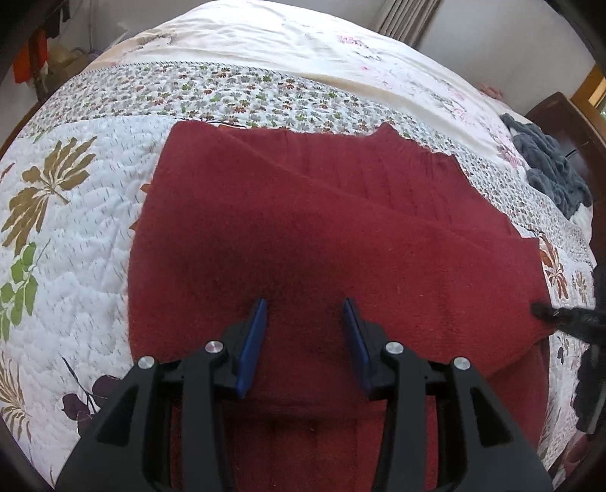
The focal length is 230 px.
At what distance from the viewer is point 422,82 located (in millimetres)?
487

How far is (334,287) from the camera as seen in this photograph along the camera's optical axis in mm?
124

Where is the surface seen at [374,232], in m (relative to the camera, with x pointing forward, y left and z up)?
(0.151, -0.047, 0.011)

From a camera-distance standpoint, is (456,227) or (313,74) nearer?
(456,227)

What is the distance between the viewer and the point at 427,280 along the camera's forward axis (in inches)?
5.70

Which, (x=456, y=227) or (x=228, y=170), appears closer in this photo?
(x=228, y=170)

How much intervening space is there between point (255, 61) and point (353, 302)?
0.40 meters

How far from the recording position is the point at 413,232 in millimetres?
164

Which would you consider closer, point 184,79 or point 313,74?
point 184,79

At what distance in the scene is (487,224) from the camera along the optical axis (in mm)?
227

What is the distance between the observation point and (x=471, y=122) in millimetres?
453

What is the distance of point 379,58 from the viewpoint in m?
0.49

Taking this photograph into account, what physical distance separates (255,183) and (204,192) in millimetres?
32

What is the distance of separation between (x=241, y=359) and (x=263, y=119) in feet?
0.73

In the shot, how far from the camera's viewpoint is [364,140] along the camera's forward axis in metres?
0.22

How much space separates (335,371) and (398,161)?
212 mm

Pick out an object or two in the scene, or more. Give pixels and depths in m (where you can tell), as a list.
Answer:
- dark red knit sweater [303,227]: 0.134 m
- floral quilt [76,227]
- crumpled grey-blue garment [553,170]
- dark wooden headboard [561,121]
- cream flowered sheet [303,42]

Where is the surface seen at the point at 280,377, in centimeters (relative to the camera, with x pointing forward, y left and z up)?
(9.6, 1.1, -6.0)
